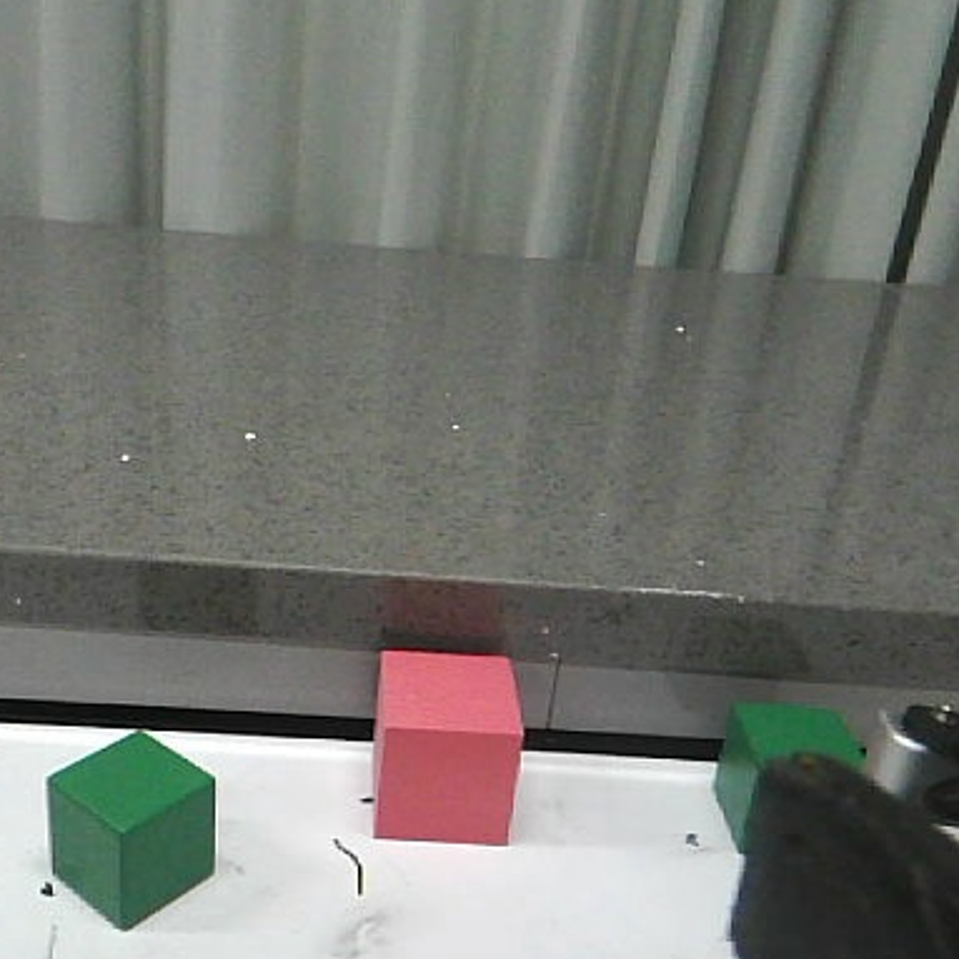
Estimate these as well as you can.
To grasp the green cube @ [133, 827], the gripper must open about 77 mm.
Looking through the camera, the green cube @ [133, 827] is about 462 mm away.
The distance separating the green cube @ [133, 827] and the pink cube @ [446, 747] is roughly 133 mm.
